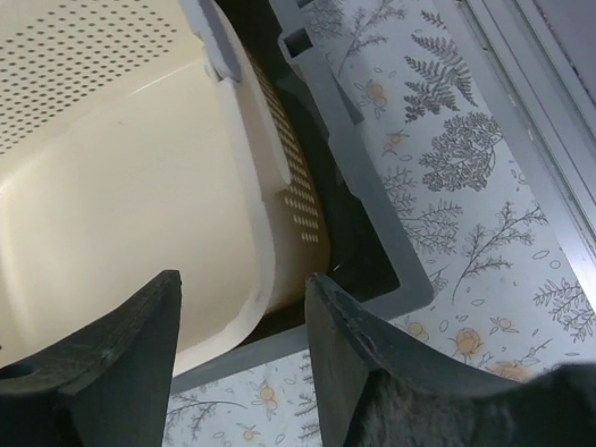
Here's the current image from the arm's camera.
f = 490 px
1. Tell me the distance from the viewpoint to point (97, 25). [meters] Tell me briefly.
The distance from the camera to point (97, 25) is 0.359 metres.
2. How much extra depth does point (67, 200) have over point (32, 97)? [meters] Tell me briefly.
Point (67, 200) is more remote from the camera than point (32, 97) by 0.086 metres.
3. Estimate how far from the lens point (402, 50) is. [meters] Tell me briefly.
The depth of point (402, 50) is 0.412 metres.
